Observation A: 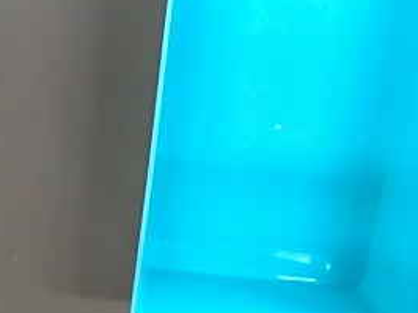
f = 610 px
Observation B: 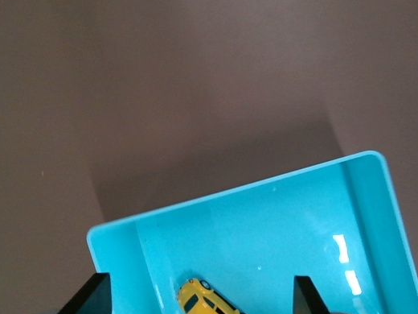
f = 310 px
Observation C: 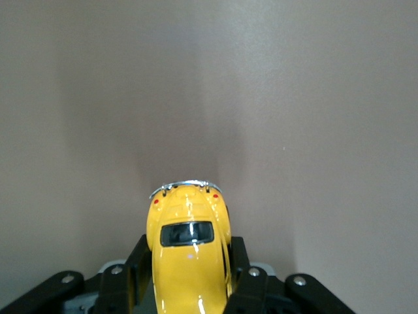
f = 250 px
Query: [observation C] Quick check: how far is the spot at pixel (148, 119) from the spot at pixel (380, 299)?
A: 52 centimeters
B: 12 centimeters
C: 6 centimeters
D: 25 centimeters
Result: D: 25 centimeters
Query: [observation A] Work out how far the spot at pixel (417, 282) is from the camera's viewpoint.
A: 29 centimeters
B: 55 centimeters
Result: B: 55 centimeters
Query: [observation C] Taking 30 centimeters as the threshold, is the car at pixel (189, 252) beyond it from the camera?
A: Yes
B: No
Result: B: No
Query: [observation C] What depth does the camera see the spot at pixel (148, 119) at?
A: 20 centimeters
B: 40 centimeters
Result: A: 20 centimeters
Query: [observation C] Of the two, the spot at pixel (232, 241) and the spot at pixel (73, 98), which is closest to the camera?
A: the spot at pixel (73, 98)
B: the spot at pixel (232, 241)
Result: B: the spot at pixel (232, 241)
